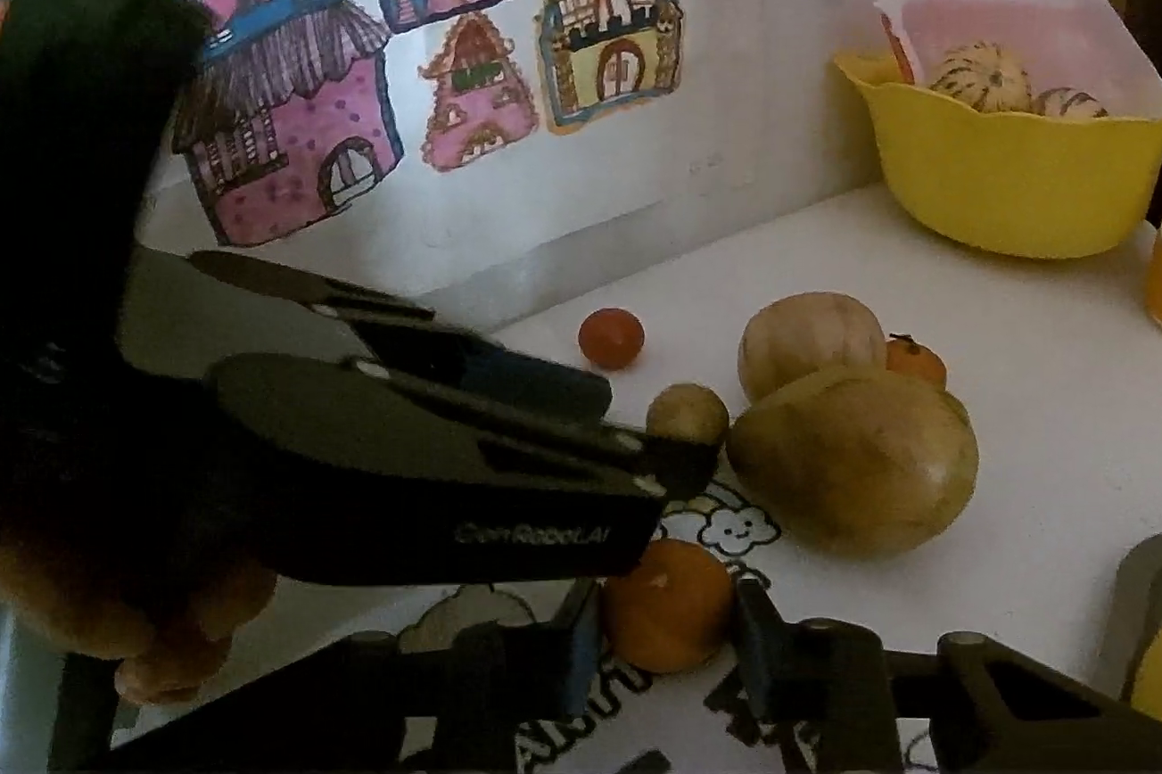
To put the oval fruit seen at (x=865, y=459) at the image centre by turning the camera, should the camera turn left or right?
right
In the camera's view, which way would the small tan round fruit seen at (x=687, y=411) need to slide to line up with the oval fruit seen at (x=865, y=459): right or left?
right
